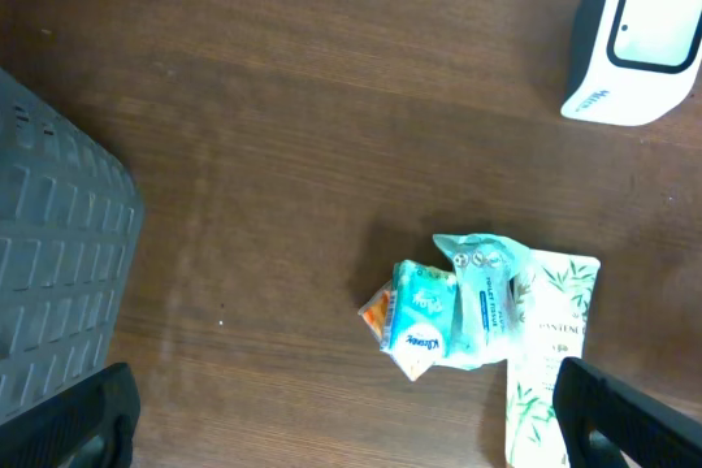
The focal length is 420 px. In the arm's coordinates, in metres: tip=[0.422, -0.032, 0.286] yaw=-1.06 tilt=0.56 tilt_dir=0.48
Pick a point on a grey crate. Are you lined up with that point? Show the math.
Grey crate: pixel (38, 206)
Going straight down, the gripper lands at: (340, 305)
Error right in the picture ≈ -0.166 m
Error up in the picture ≈ 0.061 m
Picture right, in the arm's axes = (cos(yaw), sin(yaw)) = (cos(-1.06), sin(-1.06)) = (0.489, -0.872)
Picture up, in the arm's axes = (-sin(yaw), cos(yaw)) = (0.872, 0.489)
Move = error right × picture right + error up × picture up = -0.166 × (0.489, -0.872) + 0.061 × (0.872, 0.489) = (-0.028, 0.175) m
Target = tip + move = (0.422, -0.032) + (-0.028, 0.175) = (0.394, 0.143) m
Distance to move = √((-0.028)² + 0.175²) = 0.177 m
Lined up (within 0.02 m)? 0.177 ≥ 0.02, so no
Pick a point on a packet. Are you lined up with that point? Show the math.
Packet: pixel (424, 286)
Going straight down, the gripper lands at: (340, 305)
Error right in the picture ≈ 0.068 m
Error up in the picture ≈ 0.018 m
Picture right, in the arm's axes = (cos(yaw), sin(yaw)) = (cos(-1.06), sin(-1.06)) = (0.489, -0.872)
Picture up, in the arm's axes = (-sin(yaw), cos(yaw)) = (0.872, 0.489)
Move = error right × picture right + error up × picture up = 0.068 × (0.489, -0.872) + 0.018 × (0.872, 0.489) = (0.049, -0.050) m
Target = tip + move = (0.422, -0.032) + (0.049, -0.050) = (0.471, -0.082) m
Distance to move = √(0.049² + (-0.050)²) = 0.070 m
Lined up (within 0.02 m)? 0.070 ≥ 0.02, so no
